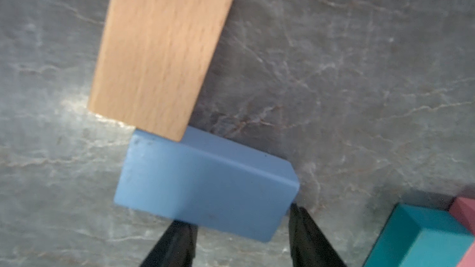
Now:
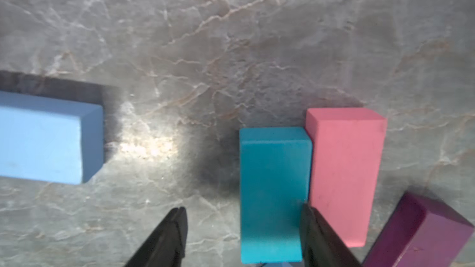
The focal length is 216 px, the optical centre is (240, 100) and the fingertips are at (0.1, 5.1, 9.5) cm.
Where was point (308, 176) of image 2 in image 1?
[457, 263]
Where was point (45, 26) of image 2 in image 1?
[270, 77]
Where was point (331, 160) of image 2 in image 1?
out of view
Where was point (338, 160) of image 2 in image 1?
out of view
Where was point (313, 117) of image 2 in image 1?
out of view
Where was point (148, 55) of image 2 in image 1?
[352, 125]
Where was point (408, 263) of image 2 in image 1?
out of view
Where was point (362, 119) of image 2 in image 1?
out of view
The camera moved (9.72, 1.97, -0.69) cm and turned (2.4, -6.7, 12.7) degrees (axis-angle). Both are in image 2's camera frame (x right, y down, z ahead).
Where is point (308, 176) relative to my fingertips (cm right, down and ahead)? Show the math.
Same point in image 1: (457, 263)
Lens distortion: small
With the camera's turn undone = (457, 263) rotated by (-2.4, 6.7, -12.7) degrees = (563, 239)
Parallax in x = 563 - 308 = 255 px
Pixels from centre = 563 - 240 = 323 px
Depth = (focal length × move right - pixels from centre × move ahead) / parallax = (216 × 9.72 - 323 × (-0.69)) / 255 = (2099.52 - (-222.87)) / 255 = 2322.39 / 255 = 9.1 cm
Right of the camera ≈ 2.9 cm
Down from the camera ≈ 3.0 cm
From the fingertips = (right, down, depth) - fingertips = (2.9, 3.0, 9.1) - (0.1, 5.1, 9.5) = (2.8, -2.1, -0.4) cm
Between the fingers? no
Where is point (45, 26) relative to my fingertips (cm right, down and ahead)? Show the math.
Same point in image 1: (270, 77)
Lens distortion: small
With the camera's turn undone = (270, 77) rotated by (-2.4, 6.7, -12.7) degrees = (291, 77)
Parallax in x = 291 - 45 = 246 px
Pixels from centre = 291 - 240 = 51 px
Depth = (focal length × move right - pixels from centre × move ahead) / parallax = (216 × 9.72 - 51 × (-0.69)) / 246 = (2099.52 - (-35.19)) / 246 = 2134.71 / 246 = 8.7 cm
Right of the camera ≈ -7.9 cm
Down from the camera ≈ -2.8 cm
From the fingertips = (right, down, depth) - fingertips = (-7.9, -2.8, 8.7) - (0.1, 5.1, 9.5) = (-8.0, -7.9, -0.8) cm
Between the fingers? no
